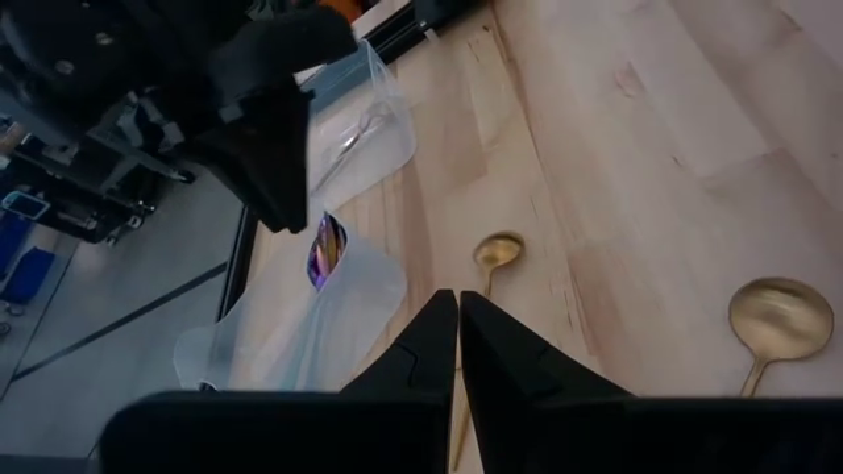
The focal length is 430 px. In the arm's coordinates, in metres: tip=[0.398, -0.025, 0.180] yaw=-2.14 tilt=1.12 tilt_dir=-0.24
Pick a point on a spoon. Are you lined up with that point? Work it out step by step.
Spoon: at (780, 311)
Where the gripper would land if lowered straight down: (636, 451)
Gap right in the picture ≈ 0.086 m
Gap up in the picture ≈ 0.048 m
Picture right, in the arm's axes = (cos(yaw), sin(yaw)) = (cos(-2.14), sin(-2.14)) = (-0.539, -0.842)
Picture up, in the arm's axes = (-sin(yaw), cos(yaw)) = (0.842, -0.539)
Move = gap right * picture right + gap up * picture up = 0.086 * (-0.539, -0.842) + 0.048 * (0.842, -0.539) = (-0.006, -0.098) m
Goal = tip + move = (0.398, -0.025) + (-0.006, -0.098) = (0.392, -0.123) m
Length of the move = sqrt((-0.006)^2 + (-0.098)^2) = 0.098 m
Lined up (within 0.02 m)? 0.098 >= 0.02, so no
